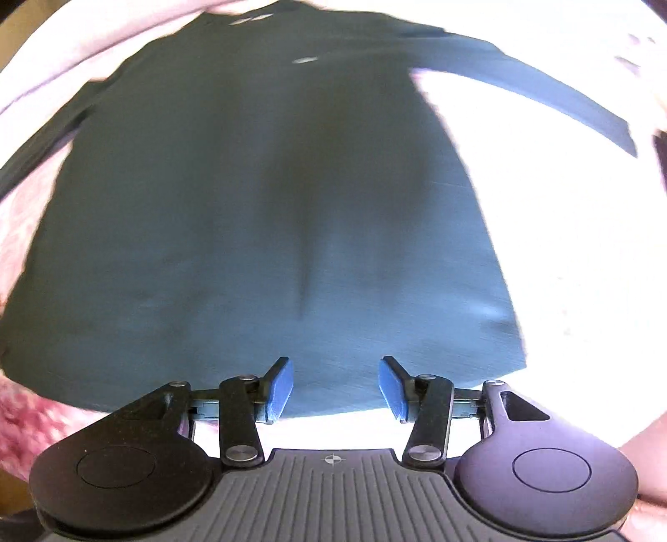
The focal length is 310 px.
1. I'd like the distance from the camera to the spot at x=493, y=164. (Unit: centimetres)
24 centimetres.
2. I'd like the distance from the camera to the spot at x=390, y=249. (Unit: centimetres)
22 centimetres.
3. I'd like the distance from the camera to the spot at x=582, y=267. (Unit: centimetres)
21 centimetres.
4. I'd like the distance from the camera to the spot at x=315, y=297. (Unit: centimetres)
21 centimetres.
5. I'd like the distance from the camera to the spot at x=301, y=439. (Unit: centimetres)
19 centimetres.
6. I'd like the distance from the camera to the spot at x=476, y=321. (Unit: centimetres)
21 centimetres.
